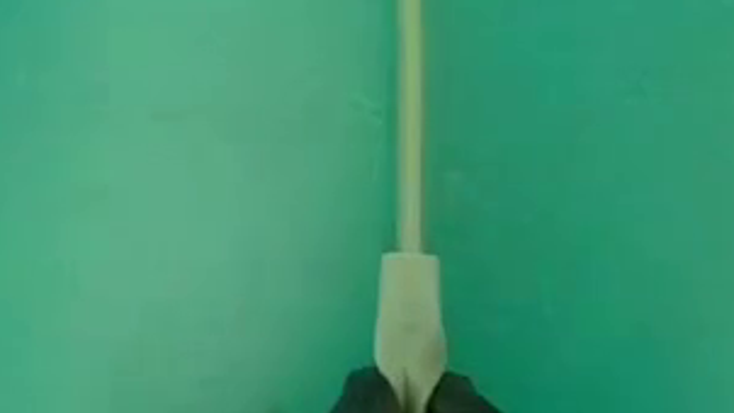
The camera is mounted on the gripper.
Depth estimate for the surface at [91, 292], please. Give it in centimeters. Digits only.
13.5
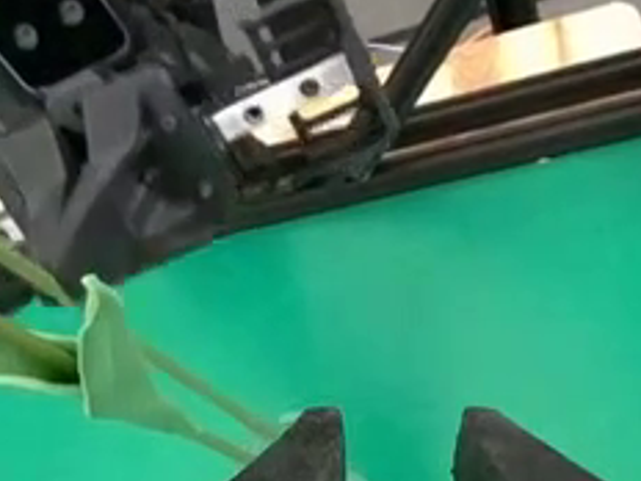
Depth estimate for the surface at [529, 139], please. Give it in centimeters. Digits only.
58.5
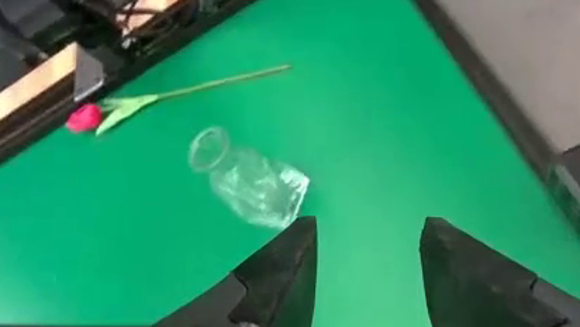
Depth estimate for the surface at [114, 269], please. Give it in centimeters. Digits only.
49.8
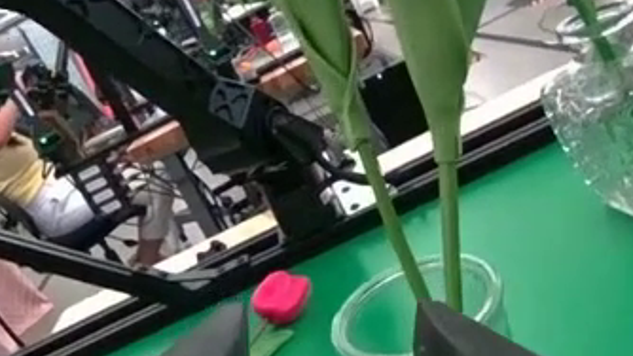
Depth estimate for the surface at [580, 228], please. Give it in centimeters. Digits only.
42.4
